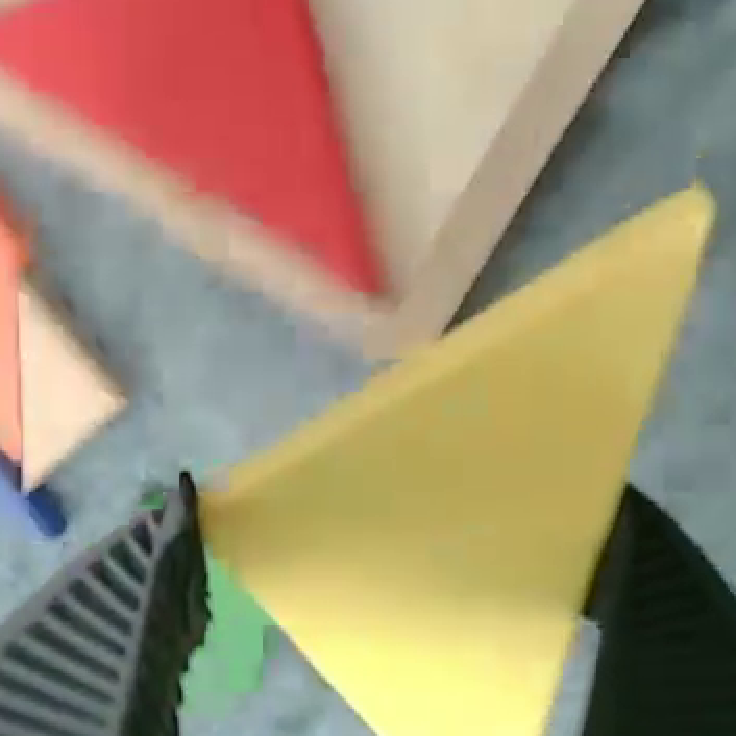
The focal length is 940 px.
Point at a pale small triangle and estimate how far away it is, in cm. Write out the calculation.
Location: (69, 382)
Opposite edges: (21, 383), (109, 381)
Apparent span = √((109 - 21)² + (383 - 381)²) = 88 px
Actual span ≈ 2.0 cm
Depth = focal length × actual span / apparent span = 940 × 2.0 / 88 = 21.4 cm
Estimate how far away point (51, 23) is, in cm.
17.6
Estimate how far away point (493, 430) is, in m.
0.112
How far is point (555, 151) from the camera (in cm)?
16.8
